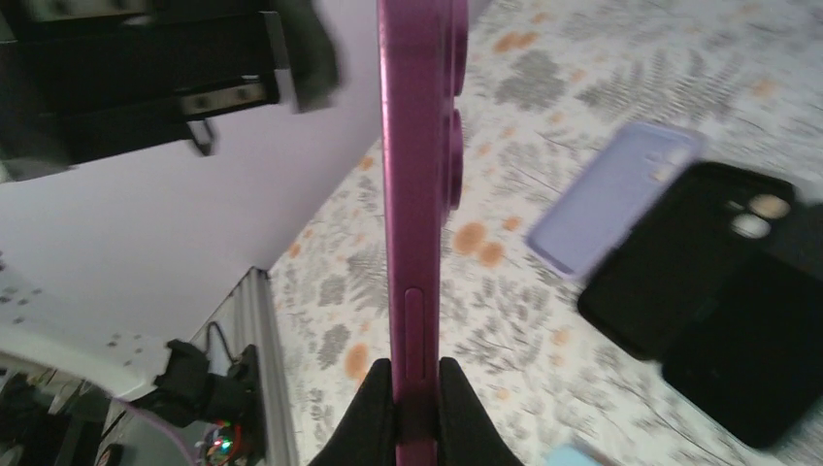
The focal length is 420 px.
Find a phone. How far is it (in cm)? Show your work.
Location: (649, 152)
Endpoints: (546, 264), (673, 127)
Apparent span = √((673 - 546)² + (264 - 127)²) = 187 px
True span ≈ 15.7 cm
Distance from the camera = focal length · true span / apparent span = 420 · 15.7 / 187 = 35.3 cm
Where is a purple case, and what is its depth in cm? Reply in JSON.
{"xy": [424, 24], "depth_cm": 4.9}
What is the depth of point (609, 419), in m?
0.282
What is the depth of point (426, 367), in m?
0.069
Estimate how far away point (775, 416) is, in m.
0.222
